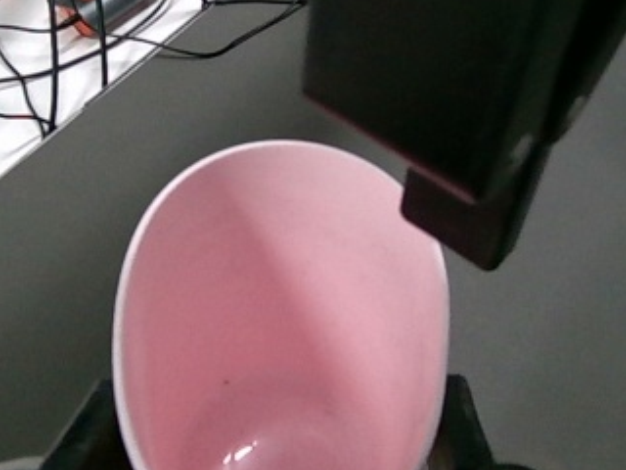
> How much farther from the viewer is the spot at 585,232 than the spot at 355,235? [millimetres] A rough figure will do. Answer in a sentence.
The spot at 585,232 is farther by 447 millimetres.
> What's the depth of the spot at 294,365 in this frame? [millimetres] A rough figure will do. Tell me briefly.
Looks like 216 millimetres.
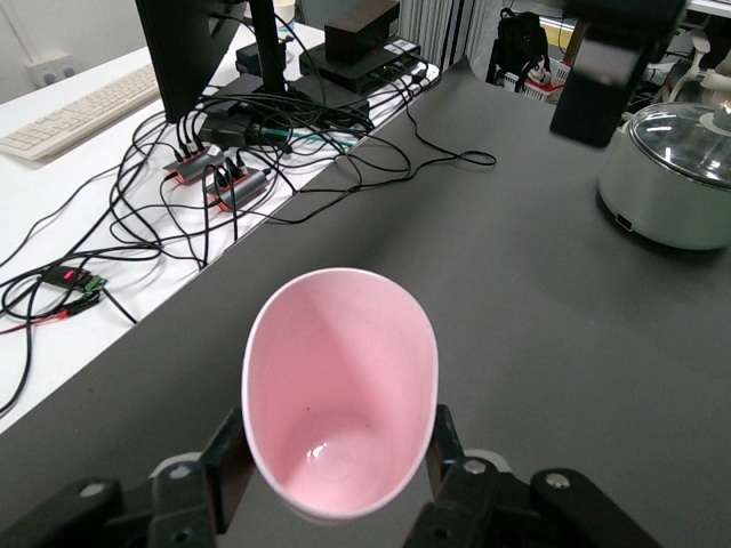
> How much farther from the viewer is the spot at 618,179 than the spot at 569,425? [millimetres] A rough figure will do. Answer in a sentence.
The spot at 618,179 is farther by 206 millimetres.
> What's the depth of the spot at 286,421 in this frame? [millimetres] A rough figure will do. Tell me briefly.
Looks like 183 millimetres.
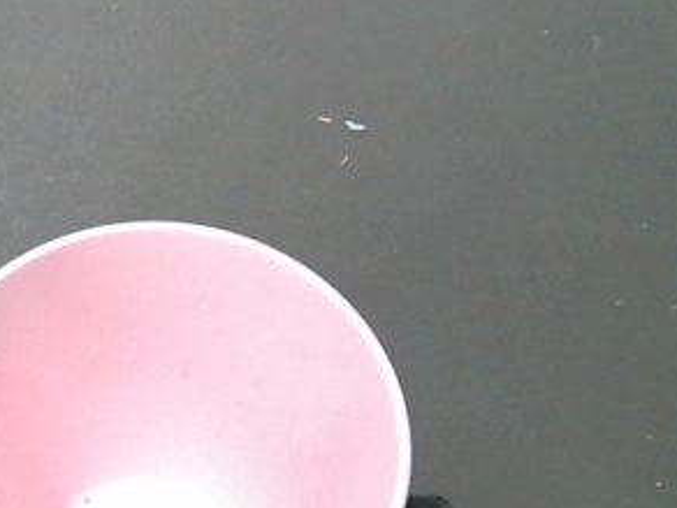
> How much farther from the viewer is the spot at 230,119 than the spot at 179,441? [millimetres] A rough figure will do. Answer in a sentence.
The spot at 230,119 is farther by 112 millimetres.
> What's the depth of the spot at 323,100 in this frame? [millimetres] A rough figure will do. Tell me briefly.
Looks like 317 millimetres.
